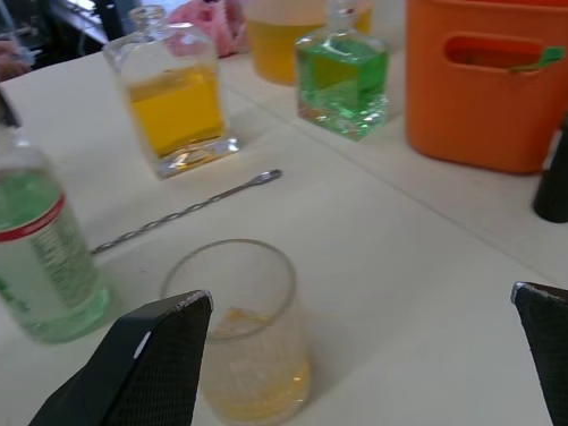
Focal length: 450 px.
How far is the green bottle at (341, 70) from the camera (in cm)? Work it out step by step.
Physical size ≈ 9.7 cm
Opposite edges: (296, 70), (386, 70)
Apparent size = 386 − 296 = 90 px
Depth = focal length × physical size / apparent size = 450 × 9.7 / 90 = 48.5 cm
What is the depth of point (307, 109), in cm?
50.8
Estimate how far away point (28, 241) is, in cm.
25.7
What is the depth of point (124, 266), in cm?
36.2
